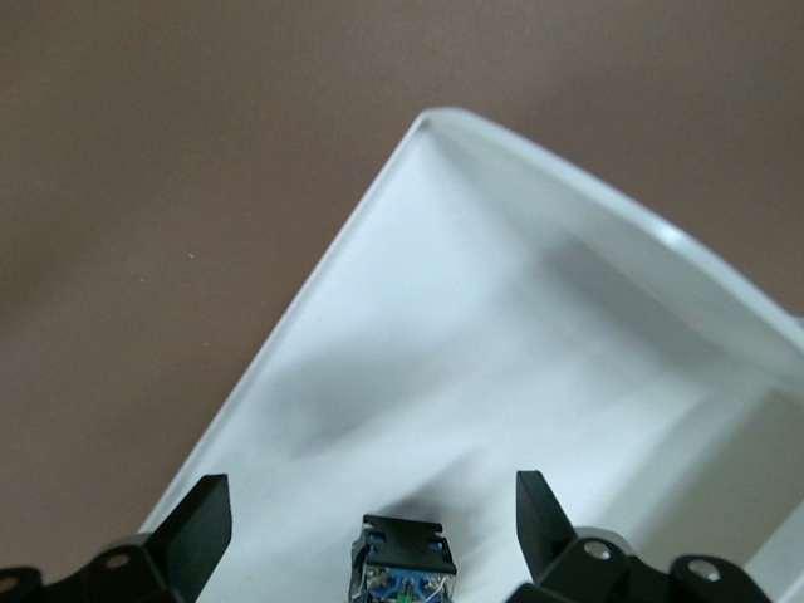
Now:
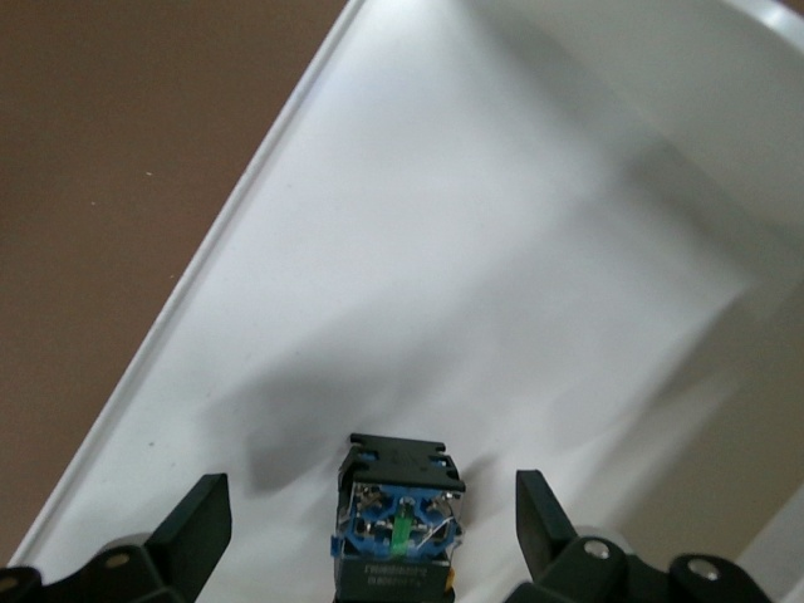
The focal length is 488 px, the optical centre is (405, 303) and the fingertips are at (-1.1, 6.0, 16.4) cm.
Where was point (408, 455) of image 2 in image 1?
[410, 538]
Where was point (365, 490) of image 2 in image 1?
[374, 572]
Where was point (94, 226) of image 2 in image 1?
[142, 300]
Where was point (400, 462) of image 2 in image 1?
[403, 546]
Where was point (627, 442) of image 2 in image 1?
[618, 508]
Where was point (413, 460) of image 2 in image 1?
[414, 543]
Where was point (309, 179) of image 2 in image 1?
[336, 312]
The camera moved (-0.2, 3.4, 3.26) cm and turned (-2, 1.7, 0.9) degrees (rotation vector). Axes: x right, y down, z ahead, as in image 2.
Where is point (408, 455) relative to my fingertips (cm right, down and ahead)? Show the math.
In image 1: (410, 538)
Lens distortion: small
Corrected for the turn = (410, 538) rotated by (2, -1.7, -0.9) degrees = (399, 517)
Parallax in y = 517 - 455 = 62 px
Pixels from centre = 517 - 303 = 214 px
Depth = (focal length · move down - pixels from centre · move ahead) / parallax = (488 · 3.4 - 214 · 3.26) / 62 = (1659.2 - 697.64) / 62 = 961.56 / 62 = 15.5 cm
Right of the camera = (x - centre x) · depth / focal length = (408 - 405) · 15.5 / 488 = 0.1 cm
Down from the camera = (y - centre y) · depth / focal length = (455 - 303) · 15.5 / 488 = 4.8 cm
From the fingertips = (right, down, depth) - fingertips = (0.1, 4.8, 15.5) - (-1.1, 6.0, 16.4) = (1.2, -1.2, -0.9) cm
Between the fingers? maybe
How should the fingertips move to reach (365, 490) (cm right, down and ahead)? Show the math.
In image 1: (374, 572)
Lens distortion: small
Corrected for the turn = (374, 572) rotated by (2, -1.7, -0.9) degrees = (364, 551)
Parallax in y = 551 - 490 = 61 px
Pixels from centre = 551 - 303 = 248 px
Depth = (focal length · move down - pixels from centre · move ahead) / parallax = (488 · 3.4 - 248 · 3.26) / 61 = (1659.2 - 808.48) / 61 = 850.72 / 61 = 13.9 cm
Right of the camera = (x - centre x) · depth / focal length = (365 - 405) · 13.9 / 488 = -1.1 cm
Down from the camera = (y - centre y) · depth / focal length = (490 - 303) · 13.9 / 488 = 5.3 cm
From the fingertips = (right, down, depth) - fingertips = (-1.1, 5.3, 13.9) - (-1.1, 6.0, 16.4) = (0.0, -0.7, -2.5) cm
Between the fingers? yes
